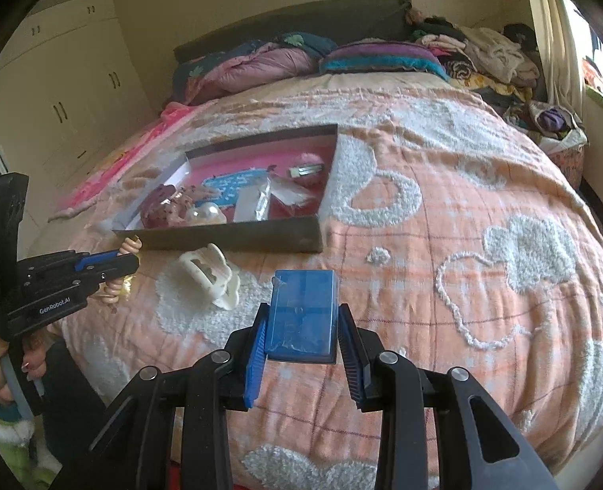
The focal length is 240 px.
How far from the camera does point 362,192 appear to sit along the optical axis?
263mm

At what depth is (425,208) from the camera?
0.223 m

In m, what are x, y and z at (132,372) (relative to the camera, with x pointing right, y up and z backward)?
(-0.173, -0.129, -0.179)

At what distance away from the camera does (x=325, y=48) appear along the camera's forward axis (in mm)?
1018

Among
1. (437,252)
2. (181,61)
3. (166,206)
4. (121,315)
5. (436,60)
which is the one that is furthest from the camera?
(181,61)

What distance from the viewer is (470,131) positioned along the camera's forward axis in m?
0.340

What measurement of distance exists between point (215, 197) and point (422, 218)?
256mm

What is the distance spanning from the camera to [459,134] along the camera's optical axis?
0.334 metres

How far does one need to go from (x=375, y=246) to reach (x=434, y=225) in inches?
2.54

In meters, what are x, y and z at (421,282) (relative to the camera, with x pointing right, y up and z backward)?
(0.095, -0.029, -0.175)

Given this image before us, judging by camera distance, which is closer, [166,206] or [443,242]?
[443,242]

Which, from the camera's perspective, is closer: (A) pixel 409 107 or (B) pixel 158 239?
(B) pixel 158 239

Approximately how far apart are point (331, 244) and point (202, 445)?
19.8 cm

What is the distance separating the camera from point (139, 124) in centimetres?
212.6

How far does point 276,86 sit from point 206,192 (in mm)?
1002

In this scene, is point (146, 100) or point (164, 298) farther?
point (146, 100)

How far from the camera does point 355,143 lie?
0.359 meters

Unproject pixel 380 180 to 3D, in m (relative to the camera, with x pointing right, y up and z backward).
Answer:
(0.092, 0.076, -0.269)

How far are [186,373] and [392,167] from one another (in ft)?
0.981

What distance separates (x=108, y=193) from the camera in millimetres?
493

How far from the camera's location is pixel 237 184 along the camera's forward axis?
1.086 feet

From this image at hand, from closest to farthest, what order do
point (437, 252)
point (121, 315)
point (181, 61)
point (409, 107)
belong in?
point (437, 252) → point (121, 315) → point (409, 107) → point (181, 61)

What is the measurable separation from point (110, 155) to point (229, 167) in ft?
4.326
